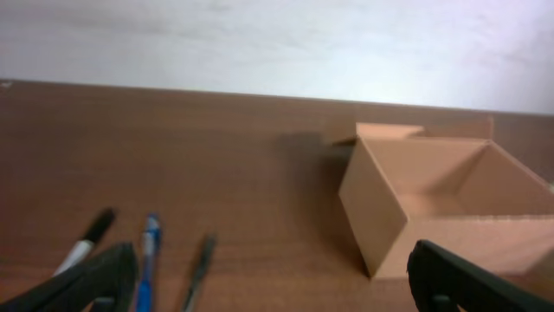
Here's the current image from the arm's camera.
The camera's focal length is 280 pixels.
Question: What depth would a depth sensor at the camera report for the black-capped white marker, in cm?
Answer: 28.1 centimeters

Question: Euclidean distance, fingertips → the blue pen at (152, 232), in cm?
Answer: 25.9 centimeters

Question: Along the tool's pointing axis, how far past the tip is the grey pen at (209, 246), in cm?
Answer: 16.5 centimeters

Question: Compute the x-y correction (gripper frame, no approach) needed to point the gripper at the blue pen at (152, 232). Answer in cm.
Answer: left 13.8 centimeters, then down 13.9 centimeters

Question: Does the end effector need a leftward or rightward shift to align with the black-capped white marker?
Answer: left

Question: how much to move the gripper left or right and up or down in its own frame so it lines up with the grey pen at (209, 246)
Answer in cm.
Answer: left 7.6 centimeters, then down 15.5 centimeters

